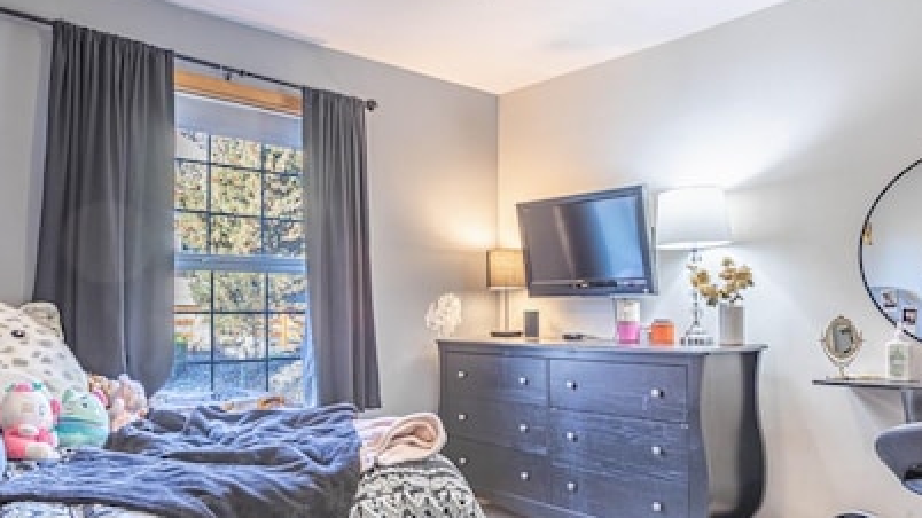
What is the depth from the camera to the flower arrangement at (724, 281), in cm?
323.8
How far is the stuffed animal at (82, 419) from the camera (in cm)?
242.2
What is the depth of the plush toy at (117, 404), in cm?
271.1
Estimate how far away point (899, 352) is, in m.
2.70
